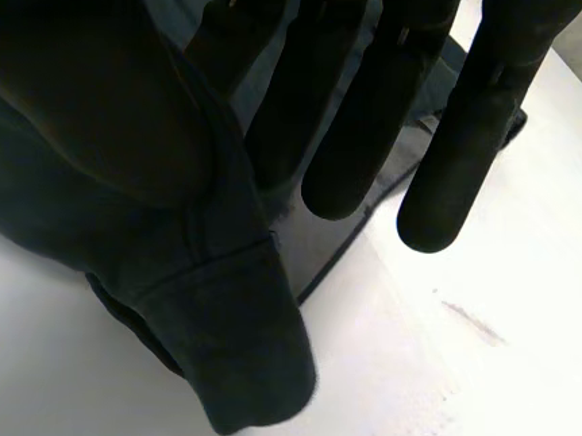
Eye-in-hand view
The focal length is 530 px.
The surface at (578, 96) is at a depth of 62.3 centimeters.
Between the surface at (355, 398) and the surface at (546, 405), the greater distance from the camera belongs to the surface at (546, 405).
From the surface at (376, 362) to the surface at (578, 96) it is 54.0 centimeters.
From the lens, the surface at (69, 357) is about 15.0 centimeters away.
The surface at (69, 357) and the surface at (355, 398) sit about 10.4 centimeters from each other.
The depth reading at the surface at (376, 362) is 21.3 centimeters.
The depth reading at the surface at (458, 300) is 26.7 centimeters.
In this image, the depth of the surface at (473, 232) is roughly 31.2 centimeters.
